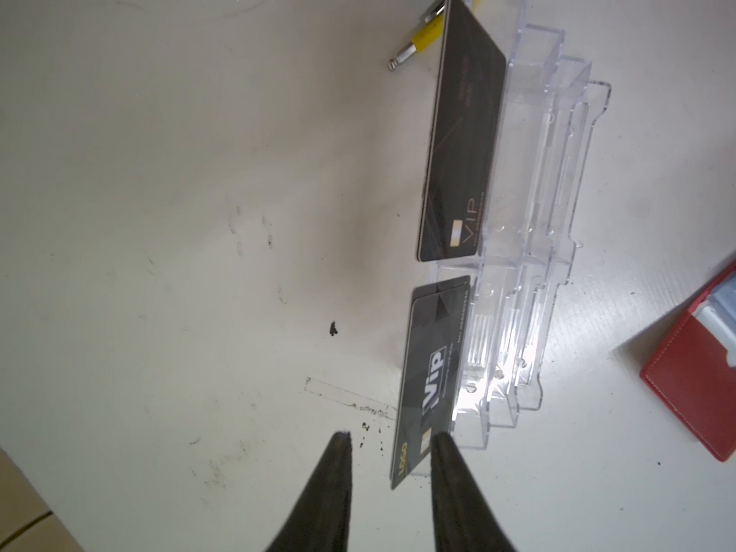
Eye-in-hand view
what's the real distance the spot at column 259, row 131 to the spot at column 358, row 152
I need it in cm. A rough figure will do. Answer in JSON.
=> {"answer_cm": 7}
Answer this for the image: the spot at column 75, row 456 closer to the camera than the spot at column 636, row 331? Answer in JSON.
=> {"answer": false}
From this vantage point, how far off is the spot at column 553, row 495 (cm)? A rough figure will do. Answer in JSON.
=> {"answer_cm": 25}
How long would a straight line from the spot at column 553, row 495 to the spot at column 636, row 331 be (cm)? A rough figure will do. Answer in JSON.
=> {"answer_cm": 15}
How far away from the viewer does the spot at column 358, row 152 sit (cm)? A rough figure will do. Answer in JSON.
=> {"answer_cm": 22}
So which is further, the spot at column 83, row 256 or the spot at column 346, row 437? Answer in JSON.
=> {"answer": "spot at column 83, row 256"}
